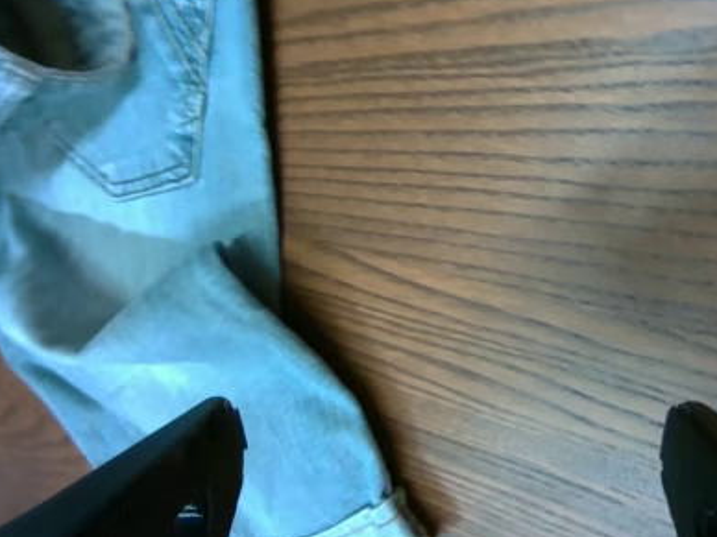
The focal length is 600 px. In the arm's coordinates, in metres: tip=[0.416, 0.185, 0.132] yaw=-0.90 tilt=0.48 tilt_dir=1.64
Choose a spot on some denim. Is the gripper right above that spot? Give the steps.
Denim: at (69, 157)
Where the gripper would land: (601, 251)
Offset right in the picture: about -0.283 m
Offset up in the picture: about 0.026 m
Picture right, in the arm's axes = (cos(yaw), sin(yaw)) = (cos(-0.90), sin(-0.90)) = (0.622, -0.783)
Picture up, in the arm's axes = (-sin(yaw), cos(yaw)) = (0.783, 0.622)
Move = offset right * picture right + offset up * picture up = -0.283 * (0.622, -0.783) + 0.026 * (0.783, 0.622) = (-0.156, 0.238) m
Goal = tip + move = (0.416, 0.185) + (-0.156, 0.238) = (0.260, 0.423) m
Distance to move = sqrt((-0.156)^2 + 0.238^2) = 0.285 m
Lined up (within 0.02 m)? 0.285 >= 0.02, so no
